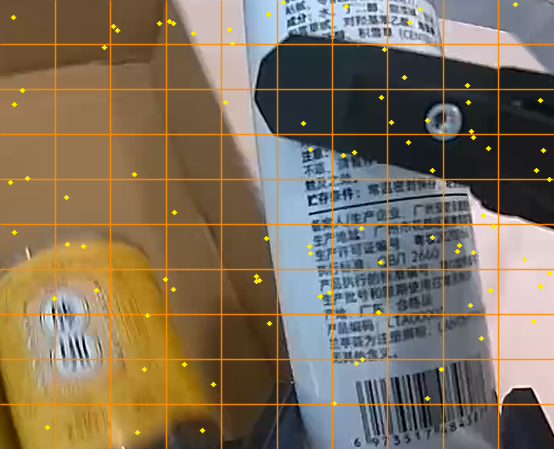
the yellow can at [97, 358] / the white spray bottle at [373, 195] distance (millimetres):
115
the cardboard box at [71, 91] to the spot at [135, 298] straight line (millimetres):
227
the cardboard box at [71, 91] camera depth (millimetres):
354
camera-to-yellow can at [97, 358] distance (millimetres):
164
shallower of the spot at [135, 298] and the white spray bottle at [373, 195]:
white spray bottle at [373, 195]
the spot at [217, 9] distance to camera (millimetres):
503
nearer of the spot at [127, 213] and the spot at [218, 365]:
spot at [218, 365]
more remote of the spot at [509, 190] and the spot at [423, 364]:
spot at [423, 364]
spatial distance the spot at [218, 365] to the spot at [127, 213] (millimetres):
106
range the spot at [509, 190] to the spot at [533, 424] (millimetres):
56
